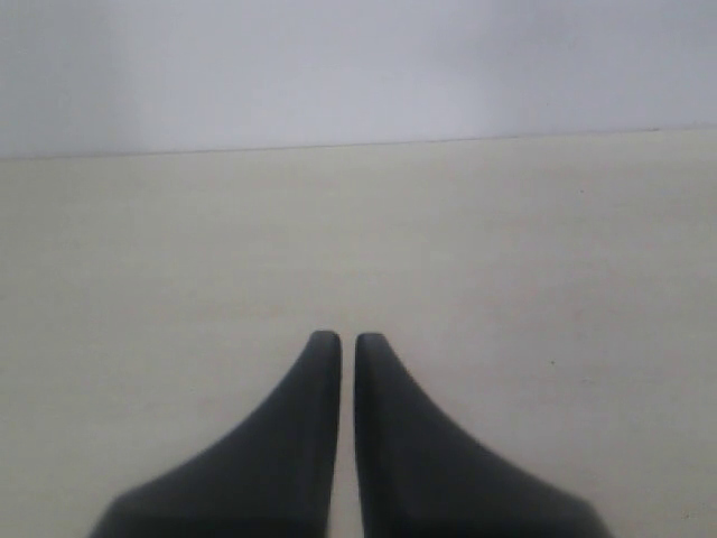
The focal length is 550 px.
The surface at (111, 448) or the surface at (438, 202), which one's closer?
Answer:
The surface at (111, 448).
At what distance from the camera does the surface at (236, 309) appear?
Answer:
40.2 centimetres.
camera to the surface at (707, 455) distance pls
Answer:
29.4 centimetres.
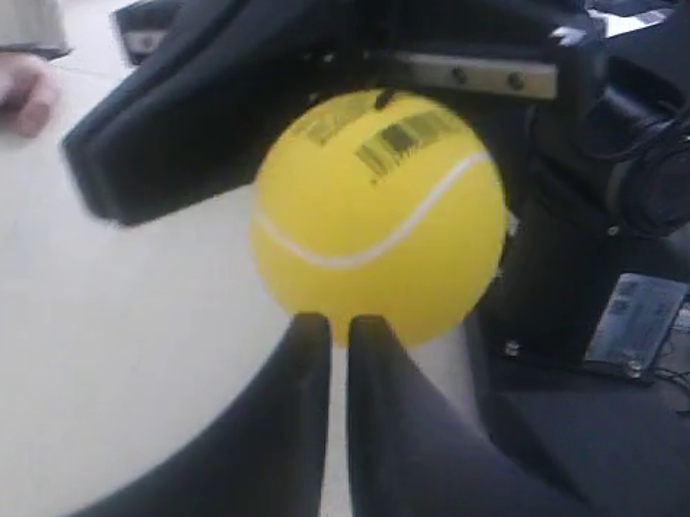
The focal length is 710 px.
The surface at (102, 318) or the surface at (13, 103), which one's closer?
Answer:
The surface at (102, 318).
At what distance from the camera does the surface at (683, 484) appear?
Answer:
36.7 centimetres.
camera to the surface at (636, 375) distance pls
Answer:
41.3 centimetres.
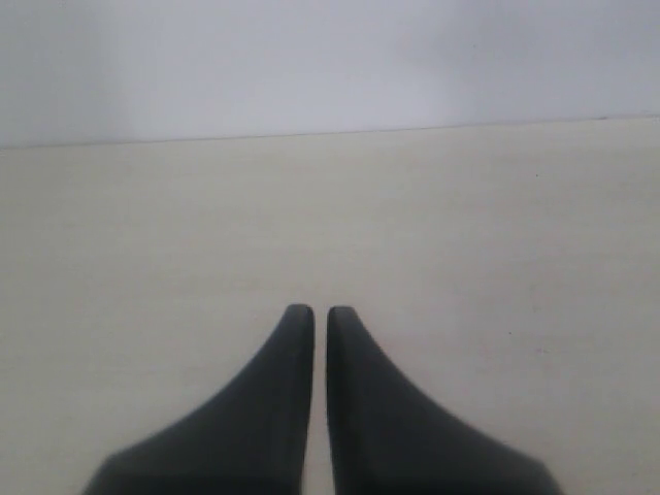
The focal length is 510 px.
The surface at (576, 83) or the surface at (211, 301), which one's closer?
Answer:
The surface at (211, 301).
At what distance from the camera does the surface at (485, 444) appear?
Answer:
6.4 centimetres.
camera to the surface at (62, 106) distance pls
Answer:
58.6 centimetres.
